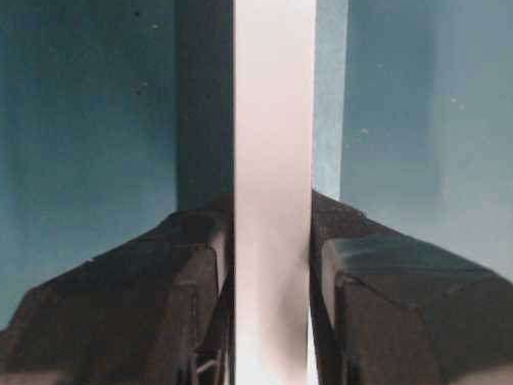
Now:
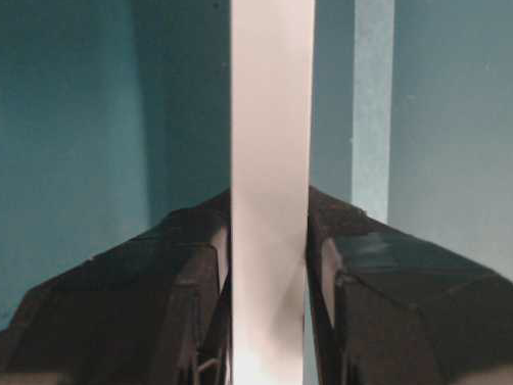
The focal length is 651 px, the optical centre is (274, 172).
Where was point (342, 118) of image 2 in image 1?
hidden
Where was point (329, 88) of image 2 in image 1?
hidden
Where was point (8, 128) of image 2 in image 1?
out of view
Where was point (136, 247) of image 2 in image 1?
on the gripper
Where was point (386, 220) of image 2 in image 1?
hidden
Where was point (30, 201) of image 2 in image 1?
out of view
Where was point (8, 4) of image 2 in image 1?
out of view
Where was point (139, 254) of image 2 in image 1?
on the gripper
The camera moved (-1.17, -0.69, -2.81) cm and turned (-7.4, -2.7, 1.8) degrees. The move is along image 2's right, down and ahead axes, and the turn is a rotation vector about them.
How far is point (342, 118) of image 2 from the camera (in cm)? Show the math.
Same point in image 1: hidden, so can't triangulate
Depth ≈ 18.5 cm
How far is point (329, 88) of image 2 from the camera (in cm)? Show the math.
Same point in image 1: hidden, so can't triangulate
Depth ≈ 18.2 cm
